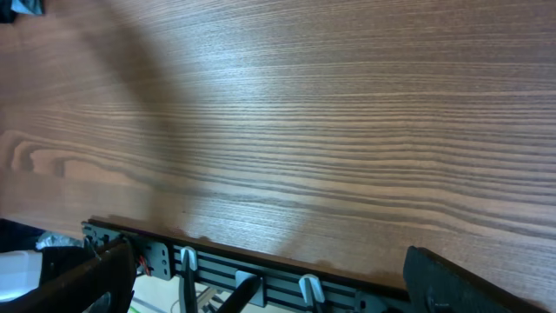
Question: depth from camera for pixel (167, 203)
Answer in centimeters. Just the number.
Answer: 48.0

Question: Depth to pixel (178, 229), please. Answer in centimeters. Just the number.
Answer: 48.0

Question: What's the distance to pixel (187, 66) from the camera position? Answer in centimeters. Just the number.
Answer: 41.2

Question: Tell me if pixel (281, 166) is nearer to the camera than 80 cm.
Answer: Yes

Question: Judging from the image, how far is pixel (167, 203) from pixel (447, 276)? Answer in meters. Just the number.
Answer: 0.469

